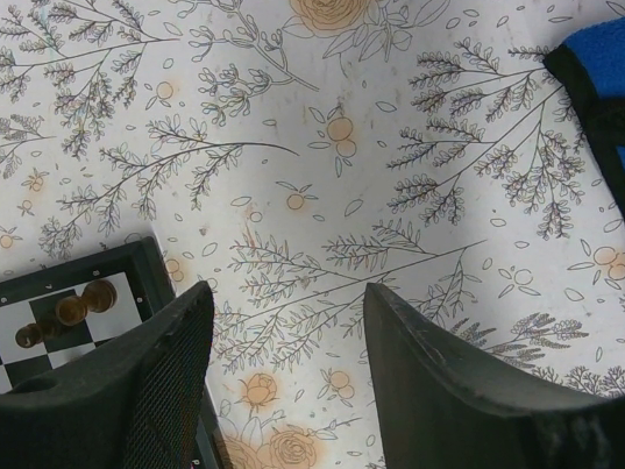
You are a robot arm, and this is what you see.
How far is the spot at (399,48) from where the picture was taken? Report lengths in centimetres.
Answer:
It's 23.5 cm away.
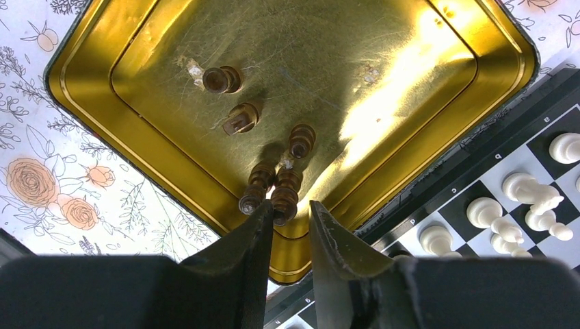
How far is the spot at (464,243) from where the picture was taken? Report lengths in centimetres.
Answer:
It's 19.4 cm away.
